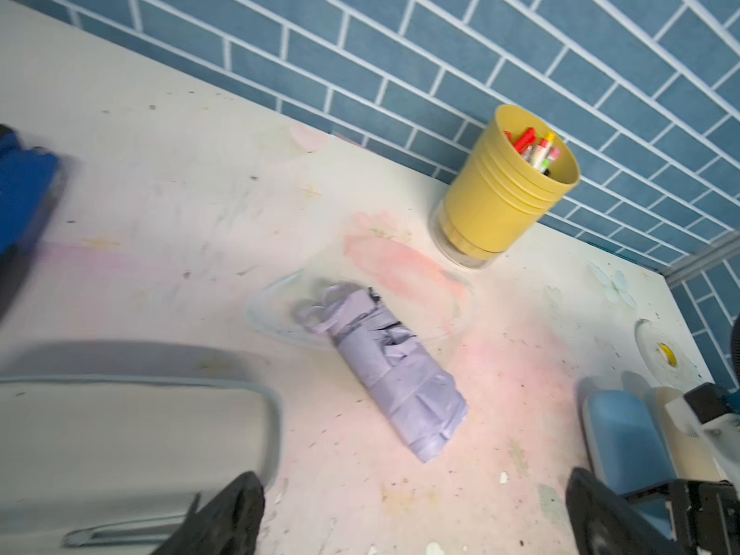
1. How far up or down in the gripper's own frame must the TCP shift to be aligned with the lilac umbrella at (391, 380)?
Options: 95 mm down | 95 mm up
95 mm down
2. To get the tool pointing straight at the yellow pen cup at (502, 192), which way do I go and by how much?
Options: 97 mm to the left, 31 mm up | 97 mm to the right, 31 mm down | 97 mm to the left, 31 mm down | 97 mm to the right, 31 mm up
97 mm to the right, 31 mm up
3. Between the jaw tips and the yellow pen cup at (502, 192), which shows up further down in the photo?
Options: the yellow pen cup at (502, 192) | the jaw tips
the jaw tips
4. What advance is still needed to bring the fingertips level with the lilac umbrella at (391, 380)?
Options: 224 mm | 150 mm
150 mm
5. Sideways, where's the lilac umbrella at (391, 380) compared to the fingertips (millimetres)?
18 mm to the left
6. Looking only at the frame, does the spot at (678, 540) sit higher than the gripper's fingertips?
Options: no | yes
no
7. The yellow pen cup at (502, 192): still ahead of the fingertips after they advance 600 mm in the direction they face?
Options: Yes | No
No
